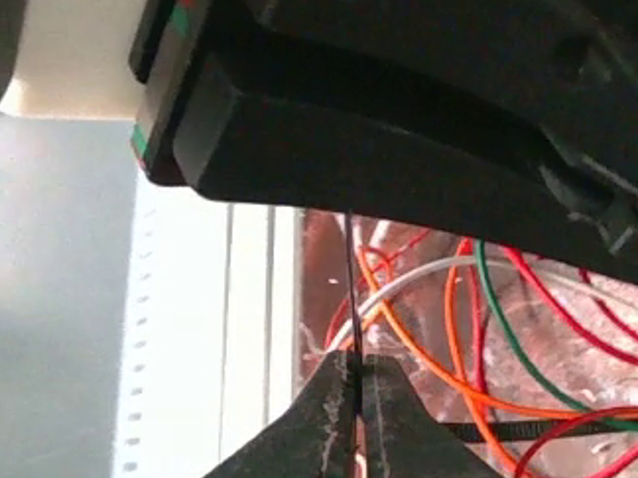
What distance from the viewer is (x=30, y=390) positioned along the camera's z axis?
18.13 inches

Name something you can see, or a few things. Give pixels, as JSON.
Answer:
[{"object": "zip tie", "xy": [353, 303]}]

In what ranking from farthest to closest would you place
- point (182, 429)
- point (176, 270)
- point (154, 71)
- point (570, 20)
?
1. point (176, 270)
2. point (182, 429)
3. point (154, 71)
4. point (570, 20)

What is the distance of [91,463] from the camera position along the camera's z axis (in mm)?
373

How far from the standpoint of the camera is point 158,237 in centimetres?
37.6

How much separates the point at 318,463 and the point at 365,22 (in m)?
0.05

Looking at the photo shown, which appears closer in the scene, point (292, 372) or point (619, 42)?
point (619, 42)

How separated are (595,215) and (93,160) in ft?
1.29

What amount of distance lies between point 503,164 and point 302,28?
0.04m

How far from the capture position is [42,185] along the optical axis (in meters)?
0.53

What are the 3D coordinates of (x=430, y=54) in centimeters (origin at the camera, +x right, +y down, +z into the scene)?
(1.4, -2.4, 10.0)

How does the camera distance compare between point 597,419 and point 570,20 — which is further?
point 597,419

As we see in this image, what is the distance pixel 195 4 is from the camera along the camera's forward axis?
4.20 inches

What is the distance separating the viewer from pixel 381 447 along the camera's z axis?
0.302 feet

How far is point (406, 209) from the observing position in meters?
0.12

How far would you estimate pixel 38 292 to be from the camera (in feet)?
1.61

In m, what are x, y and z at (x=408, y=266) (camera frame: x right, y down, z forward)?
(0.028, 0.009, 0.240)

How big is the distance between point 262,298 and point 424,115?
196 mm
